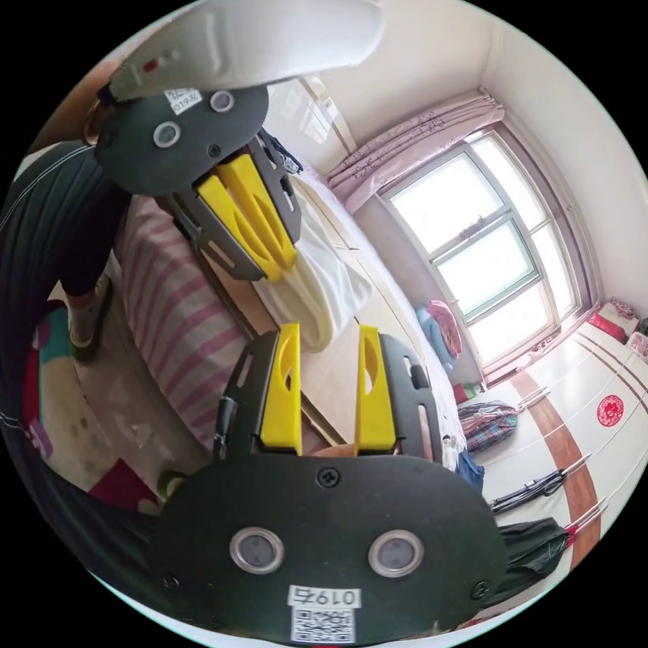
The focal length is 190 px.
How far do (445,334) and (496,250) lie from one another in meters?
2.06

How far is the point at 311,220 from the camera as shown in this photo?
0.50 m

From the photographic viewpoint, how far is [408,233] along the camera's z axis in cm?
281.5

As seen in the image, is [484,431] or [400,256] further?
[400,256]

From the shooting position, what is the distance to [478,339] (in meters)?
3.02

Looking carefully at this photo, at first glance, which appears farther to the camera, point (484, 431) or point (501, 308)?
point (501, 308)

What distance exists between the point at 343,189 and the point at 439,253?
6.357 ft

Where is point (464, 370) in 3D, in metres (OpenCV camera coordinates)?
(2.578, 0.843, 2.983)

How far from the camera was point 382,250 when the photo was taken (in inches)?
117.23

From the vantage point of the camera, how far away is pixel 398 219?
9.227 feet

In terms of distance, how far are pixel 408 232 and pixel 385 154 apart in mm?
1329

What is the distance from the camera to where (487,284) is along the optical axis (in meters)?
2.73

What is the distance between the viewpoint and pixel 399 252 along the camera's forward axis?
291.3cm

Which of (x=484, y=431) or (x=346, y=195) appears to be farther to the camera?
(x=346, y=195)

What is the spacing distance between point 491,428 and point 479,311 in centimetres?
206.5

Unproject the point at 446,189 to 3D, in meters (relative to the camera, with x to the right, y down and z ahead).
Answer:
(2.111, -2.346, 2.510)

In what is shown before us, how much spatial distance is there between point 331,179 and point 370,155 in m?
0.74

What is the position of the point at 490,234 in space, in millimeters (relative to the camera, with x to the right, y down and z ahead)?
(2915, -1588, 2463)

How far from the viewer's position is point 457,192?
8.072 feet

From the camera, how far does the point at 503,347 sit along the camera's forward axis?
2887mm

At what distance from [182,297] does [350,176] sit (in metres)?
3.28
